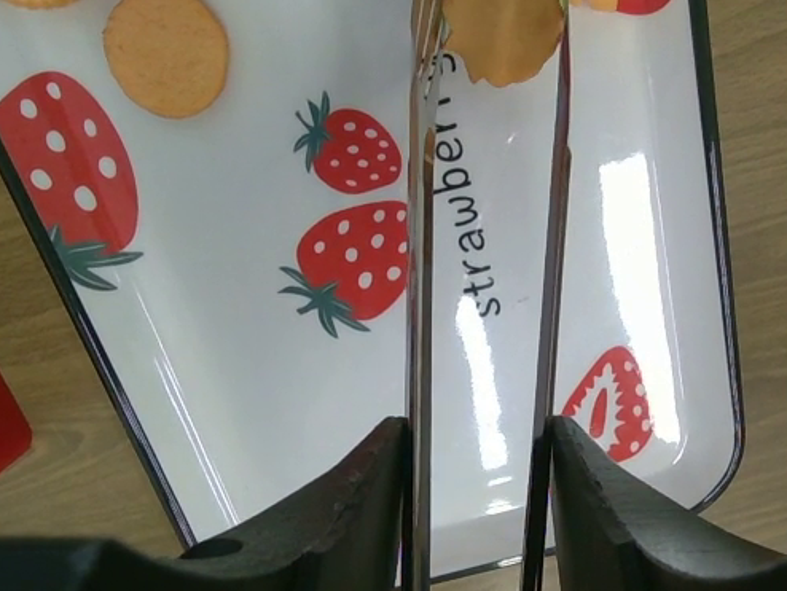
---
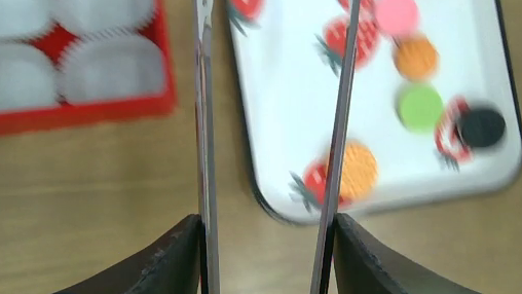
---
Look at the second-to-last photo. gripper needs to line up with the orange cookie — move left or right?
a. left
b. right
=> a
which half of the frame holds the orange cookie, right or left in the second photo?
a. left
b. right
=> b
